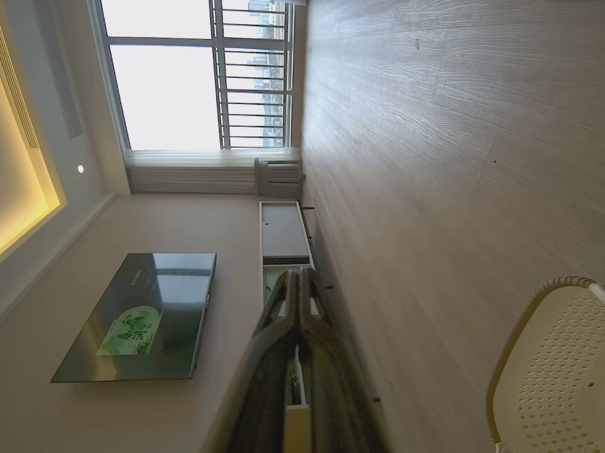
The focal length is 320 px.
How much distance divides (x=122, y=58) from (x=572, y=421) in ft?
15.572

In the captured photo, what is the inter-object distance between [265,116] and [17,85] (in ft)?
7.908

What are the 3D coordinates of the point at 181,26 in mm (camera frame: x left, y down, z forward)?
(1370, -2278, 3599)

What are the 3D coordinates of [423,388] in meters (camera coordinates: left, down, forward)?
(-0.386, 0.517, 1.033)

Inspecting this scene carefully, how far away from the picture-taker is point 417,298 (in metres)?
1.053

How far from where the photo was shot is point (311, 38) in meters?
2.847

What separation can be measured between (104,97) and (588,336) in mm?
4422

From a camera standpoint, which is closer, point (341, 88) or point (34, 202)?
point (341, 88)

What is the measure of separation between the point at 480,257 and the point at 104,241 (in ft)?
10.741

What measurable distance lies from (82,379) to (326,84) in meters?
2.353

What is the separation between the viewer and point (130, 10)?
11.563ft

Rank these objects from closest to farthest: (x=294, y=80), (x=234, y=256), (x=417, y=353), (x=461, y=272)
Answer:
(x=461, y=272) → (x=417, y=353) → (x=234, y=256) → (x=294, y=80)

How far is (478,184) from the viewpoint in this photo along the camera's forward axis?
73.4 cm

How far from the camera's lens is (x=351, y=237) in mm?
1804

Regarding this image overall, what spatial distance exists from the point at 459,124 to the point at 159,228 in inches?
120.88

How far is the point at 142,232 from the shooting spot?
3.181 meters

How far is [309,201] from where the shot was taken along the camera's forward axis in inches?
128.04

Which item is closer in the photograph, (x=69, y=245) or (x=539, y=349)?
(x=539, y=349)

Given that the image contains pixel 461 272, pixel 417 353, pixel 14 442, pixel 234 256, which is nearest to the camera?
pixel 461 272

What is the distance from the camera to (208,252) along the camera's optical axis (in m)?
2.852

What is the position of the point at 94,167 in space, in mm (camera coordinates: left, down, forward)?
(2504, -705, 3805)

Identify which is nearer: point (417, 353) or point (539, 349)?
point (539, 349)

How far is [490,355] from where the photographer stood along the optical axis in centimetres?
71.7
